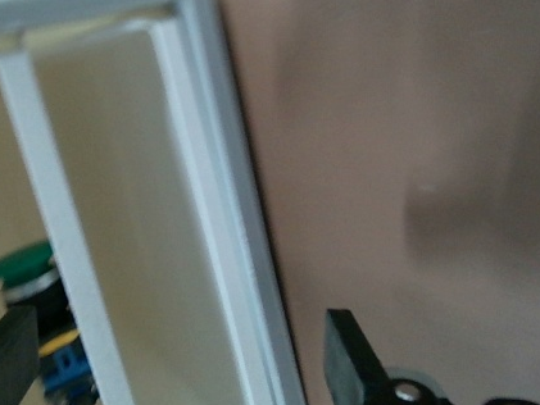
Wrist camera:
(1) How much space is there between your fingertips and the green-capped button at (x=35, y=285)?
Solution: I estimate 8.9 centimetres.
